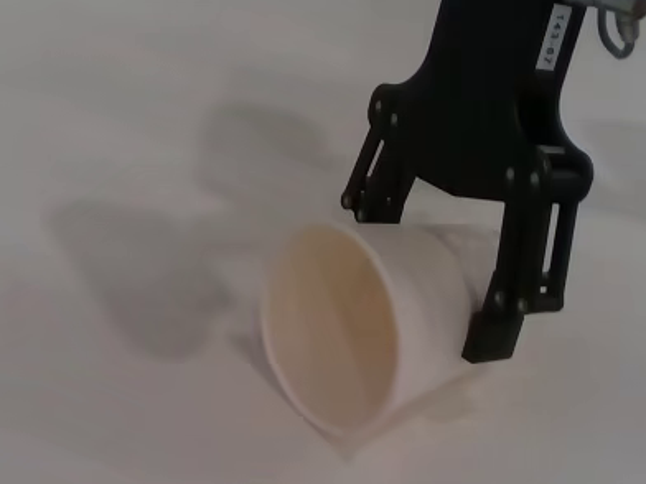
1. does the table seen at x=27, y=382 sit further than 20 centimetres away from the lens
yes
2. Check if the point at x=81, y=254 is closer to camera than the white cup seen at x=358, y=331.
no
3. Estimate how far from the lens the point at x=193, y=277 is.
Around 41.6 centimetres.
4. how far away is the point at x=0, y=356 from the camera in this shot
Its depth is about 36.0 centimetres.
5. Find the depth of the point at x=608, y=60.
Estimated at 69.9 centimetres.
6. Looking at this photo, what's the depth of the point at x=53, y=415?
The point at x=53, y=415 sits about 34.1 centimetres away.
